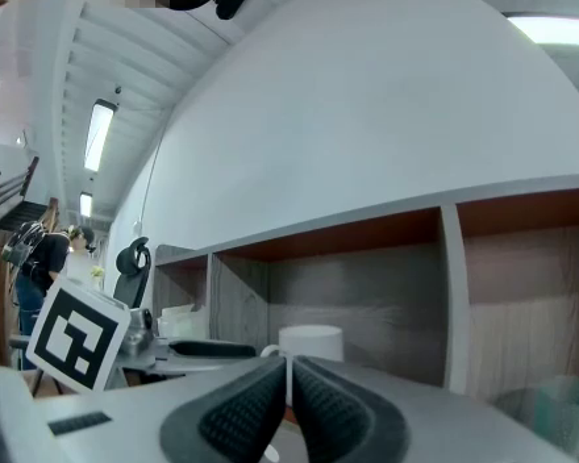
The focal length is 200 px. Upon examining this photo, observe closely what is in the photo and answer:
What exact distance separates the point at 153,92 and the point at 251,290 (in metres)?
2.152

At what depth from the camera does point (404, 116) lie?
0.306 meters

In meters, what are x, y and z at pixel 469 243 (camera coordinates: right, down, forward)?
(0.238, 0.009, 0.213)

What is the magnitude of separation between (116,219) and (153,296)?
346.6 cm

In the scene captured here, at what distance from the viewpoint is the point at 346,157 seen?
0.359m

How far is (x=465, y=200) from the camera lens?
123 millimetres

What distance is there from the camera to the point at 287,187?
43.0 centimetres

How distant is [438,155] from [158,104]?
7.545 feet

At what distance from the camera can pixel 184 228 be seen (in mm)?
712

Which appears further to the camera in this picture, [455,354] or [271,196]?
[271,196]

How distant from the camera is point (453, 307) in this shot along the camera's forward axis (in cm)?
11.2

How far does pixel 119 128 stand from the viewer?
1717 mm

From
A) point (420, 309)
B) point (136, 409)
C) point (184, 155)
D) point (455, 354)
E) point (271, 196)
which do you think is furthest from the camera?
point (184, 155)

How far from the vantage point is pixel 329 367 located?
0.271 ft

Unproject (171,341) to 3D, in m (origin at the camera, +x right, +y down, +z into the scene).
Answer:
(-0.125, 0.113, 0.170)

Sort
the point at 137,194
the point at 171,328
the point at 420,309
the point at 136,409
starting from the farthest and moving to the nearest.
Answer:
the point at 137,194 → the point at 171,328 → the point at 420,309 → the point at 136,409

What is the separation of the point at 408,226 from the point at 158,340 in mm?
281

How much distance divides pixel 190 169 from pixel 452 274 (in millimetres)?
959

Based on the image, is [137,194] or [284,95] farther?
[137,194]

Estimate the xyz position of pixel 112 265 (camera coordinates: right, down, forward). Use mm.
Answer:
(-2506, 398, 2219)

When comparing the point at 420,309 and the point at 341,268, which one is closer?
the point at 420,309

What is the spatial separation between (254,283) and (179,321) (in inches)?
7.44

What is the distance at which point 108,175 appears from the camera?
2435mm
